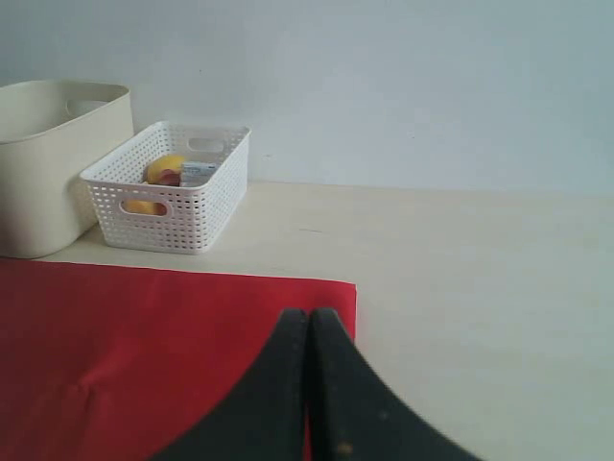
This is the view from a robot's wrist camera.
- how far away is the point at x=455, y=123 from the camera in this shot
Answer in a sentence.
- The distance from the camera to the point at x=455, y=123 comes out to 64.7 cm.
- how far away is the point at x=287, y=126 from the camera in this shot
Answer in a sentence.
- The distance from the camera to the point at x=287, y=126 comes out to 67.9 cm.
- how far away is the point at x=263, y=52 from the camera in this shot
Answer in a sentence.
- The distance from the camera to the point at x=263, y=52 comes out to 63.0 cm.
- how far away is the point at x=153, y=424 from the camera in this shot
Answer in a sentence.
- The distance from the camera to the point at x=153, y=424 comes out to 34.5 cm.
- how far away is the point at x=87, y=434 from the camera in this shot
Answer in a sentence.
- The distance from the camera to the point at x=87, y=434 comes out to 33.7 cm.
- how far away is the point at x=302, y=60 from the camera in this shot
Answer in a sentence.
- The distance from the camera to the point at x=302, y=60 comes out to 62.8 cm.
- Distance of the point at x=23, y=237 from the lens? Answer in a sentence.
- The point at x=23, y=237 sits 52.7 cm from the camera.
